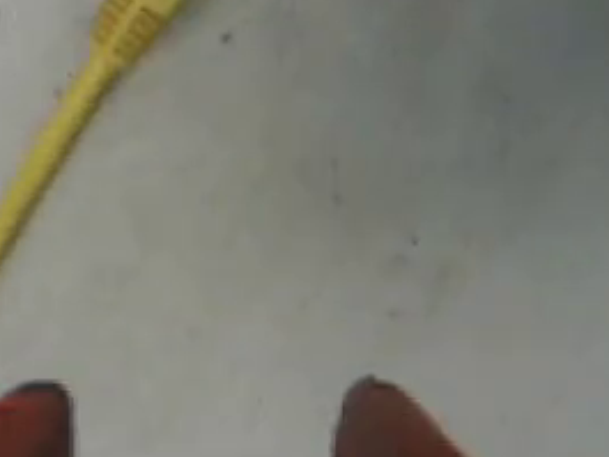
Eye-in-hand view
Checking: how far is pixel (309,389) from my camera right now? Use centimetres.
19.4
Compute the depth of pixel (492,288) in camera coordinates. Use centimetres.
19.9
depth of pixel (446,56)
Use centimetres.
19.9
